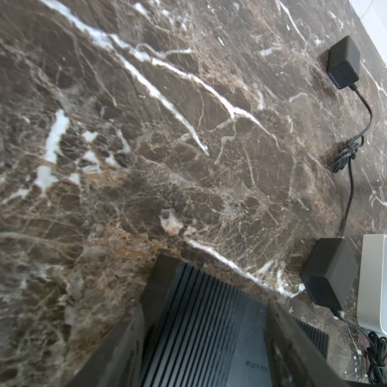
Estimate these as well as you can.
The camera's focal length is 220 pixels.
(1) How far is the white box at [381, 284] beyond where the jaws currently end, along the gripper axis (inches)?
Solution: Approx. 4.2in.
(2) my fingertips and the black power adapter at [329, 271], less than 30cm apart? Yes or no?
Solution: Yes.
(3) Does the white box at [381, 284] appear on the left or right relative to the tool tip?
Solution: Right.
